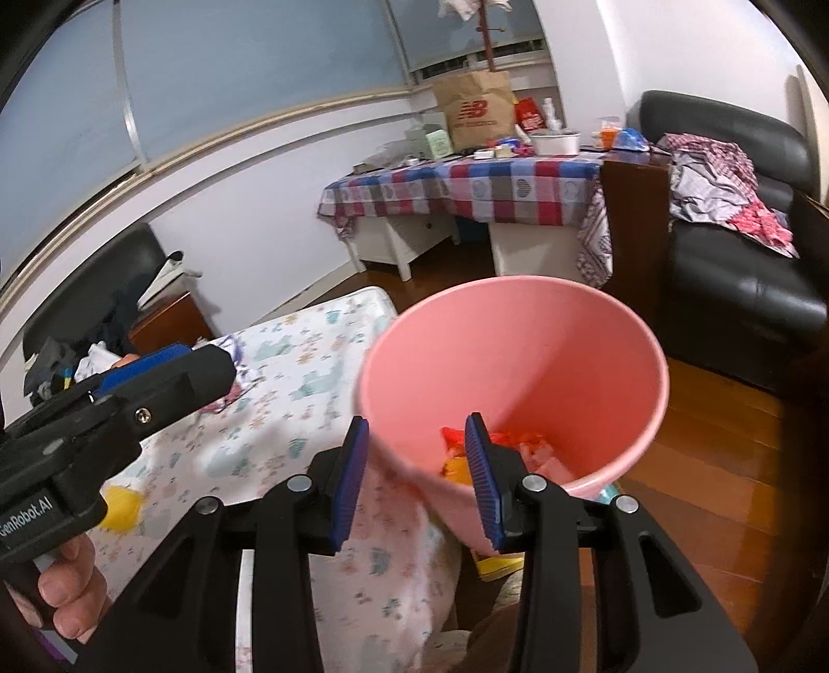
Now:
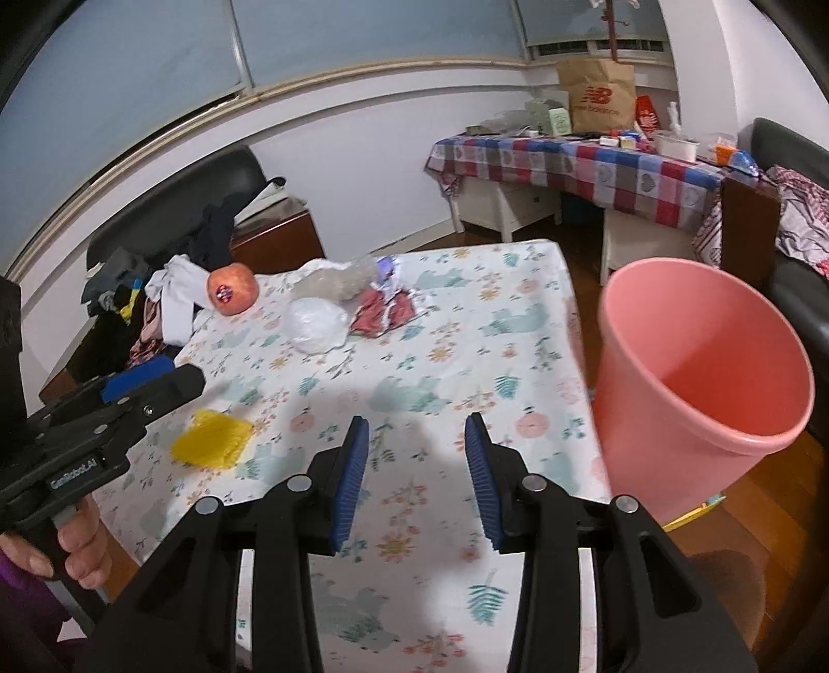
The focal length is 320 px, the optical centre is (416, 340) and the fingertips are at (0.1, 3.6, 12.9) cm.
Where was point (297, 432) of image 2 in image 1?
[167, 497]
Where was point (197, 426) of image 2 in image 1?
[110, 499]
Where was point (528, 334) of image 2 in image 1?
[324, 394]
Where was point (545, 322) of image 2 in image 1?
[338, 380]
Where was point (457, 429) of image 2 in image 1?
[258, 487]
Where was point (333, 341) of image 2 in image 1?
[191, 420]
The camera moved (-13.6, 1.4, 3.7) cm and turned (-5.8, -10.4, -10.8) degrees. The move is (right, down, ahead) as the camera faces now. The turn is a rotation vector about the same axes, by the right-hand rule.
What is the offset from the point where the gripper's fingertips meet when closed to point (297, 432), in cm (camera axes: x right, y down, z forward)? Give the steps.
In image 1: (167, 497)
Lens distortion: too large to triangulate
Estimated depth ≈ 24.1 cm
Right of the camera ≈ -9.7 cm
Down from the camera ≈ 7.5 cm
From the fingertips = (right, down, depth) − fingertips = (-9.7, 7.5, 24.1) − (0.1, 3.6, 12.9) = (-9.8, 3.9, 11.2) cm
Between the fingers? no
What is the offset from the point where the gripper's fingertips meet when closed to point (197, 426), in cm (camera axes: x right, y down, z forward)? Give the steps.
In image 1: (110, 499)
Lens distortion: too large to triangulate
Estimated depth ≈ 24.5 cm
Right of the camera ≈ -21.0 cm
Down from the camera ≈ 8.2 cm
From the fingertips = (right, down, depth) − fingertips = (-21.0, 8.2, 24.5) − (0.1, 3.6, 12.9) = (-21.1, 4.6, 11.6) cm
Between the fingers? no
